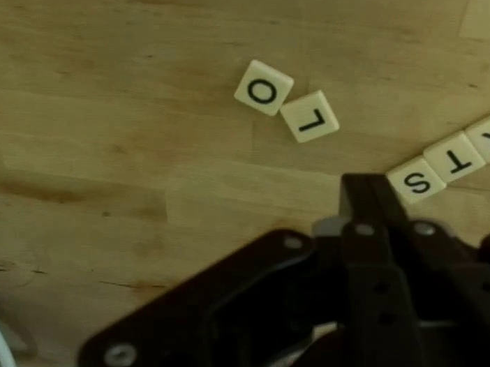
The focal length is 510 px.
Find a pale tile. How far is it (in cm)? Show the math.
Pixel: (452, 156)
Endpoints: (433, 168), (474, 147)
Span in pixels = √((474 − 433)² + (168 − 147)²) = 46 px
Physical span ≈ 1.8 cm
Distance from the camera = focal length × physical span / span in pixels = 510 × 1.8 / 46 = 20.0 cm
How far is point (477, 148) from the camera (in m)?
0.204
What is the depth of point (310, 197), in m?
0.237
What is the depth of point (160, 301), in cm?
9.9
